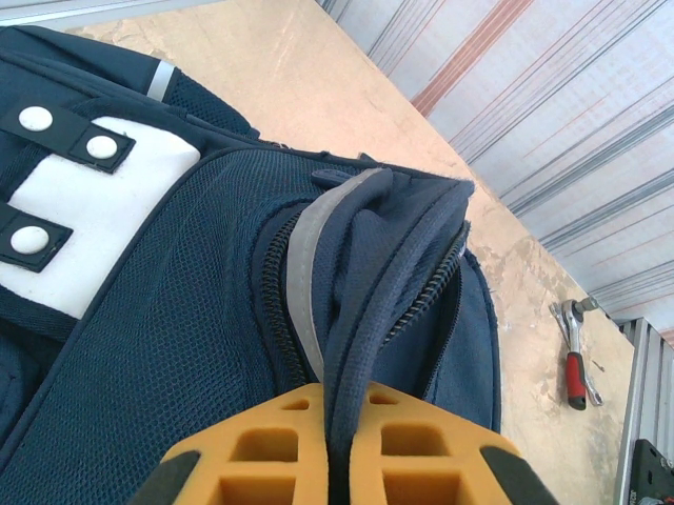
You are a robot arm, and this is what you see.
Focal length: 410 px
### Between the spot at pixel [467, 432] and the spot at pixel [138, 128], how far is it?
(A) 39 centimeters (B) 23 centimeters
B

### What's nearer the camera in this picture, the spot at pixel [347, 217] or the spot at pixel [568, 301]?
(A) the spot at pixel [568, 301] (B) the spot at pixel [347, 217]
B

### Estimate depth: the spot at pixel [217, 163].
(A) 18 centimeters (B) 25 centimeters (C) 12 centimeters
A

